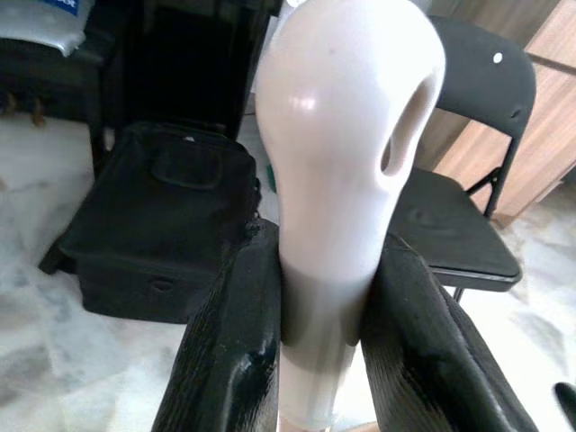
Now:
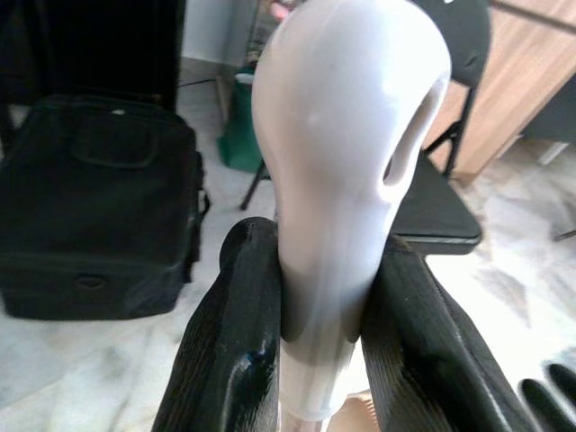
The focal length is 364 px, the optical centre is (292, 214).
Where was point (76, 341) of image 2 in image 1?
[139, 338]
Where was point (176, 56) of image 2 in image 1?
[243, 92]
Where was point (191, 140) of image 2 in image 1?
[251, 167]
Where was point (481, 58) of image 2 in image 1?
[525, 111]
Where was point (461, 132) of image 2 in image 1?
[501, 177]
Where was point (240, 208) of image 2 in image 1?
hidden
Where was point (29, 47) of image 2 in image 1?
[125, 82]
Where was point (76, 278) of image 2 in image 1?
[150, 281]
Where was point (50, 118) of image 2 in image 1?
[137, 142]
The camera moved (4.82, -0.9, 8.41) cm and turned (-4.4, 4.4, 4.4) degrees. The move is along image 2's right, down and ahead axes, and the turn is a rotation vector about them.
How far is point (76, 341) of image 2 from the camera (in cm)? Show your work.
In image 1: (139, 338)
Lens distortion: small
With the camera's turn undone = (139, 338) rotated by (4.4, -4.4, -4.4) degrees = (118, 324)
Parallax in x = 118 - 76 = 42 px
Pixels from centre = 118 - 292 = -174 px
Depth = (focal length * move right - pixels from centre * move ahead) / parallax = (364 * 4.82 - (-174) * 8.41) / 42 = (1754.48 - (-1463.34)) / 42 = 3217.82 / 42 = 76.6 cm
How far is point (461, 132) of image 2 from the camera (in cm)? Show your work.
In image 1: (501, 177)
Lens distortion: small
With the camera's turn undone = (501, 177) rotated by (4.4, -4.4, -4.4) degrees = (463, 136)
Parallax in y = 136 - 132 = 4 px, too small to triangulate
Depth by eye ~ 86.0 cm
